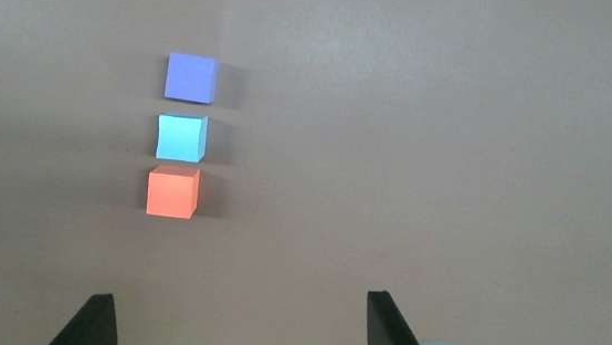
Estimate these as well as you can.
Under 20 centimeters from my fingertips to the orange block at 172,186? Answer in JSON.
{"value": false}
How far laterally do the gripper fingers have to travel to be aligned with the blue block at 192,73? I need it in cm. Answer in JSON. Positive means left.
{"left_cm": 8.8}
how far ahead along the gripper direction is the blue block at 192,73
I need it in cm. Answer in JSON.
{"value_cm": 42.0}
